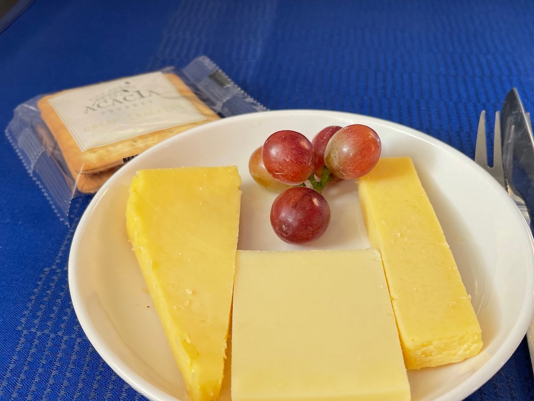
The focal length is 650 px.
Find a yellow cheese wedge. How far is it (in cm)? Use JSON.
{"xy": [188, 262], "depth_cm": 21.2}
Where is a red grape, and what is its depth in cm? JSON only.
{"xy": [300, 215], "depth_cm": 22.6}
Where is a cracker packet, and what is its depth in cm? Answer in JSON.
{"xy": [115, 125], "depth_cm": 28.1}
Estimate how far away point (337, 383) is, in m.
0.180
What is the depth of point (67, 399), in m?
0.200
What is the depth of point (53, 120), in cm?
28.5
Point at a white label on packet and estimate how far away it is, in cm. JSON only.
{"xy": [122, 109], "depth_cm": 29.1}
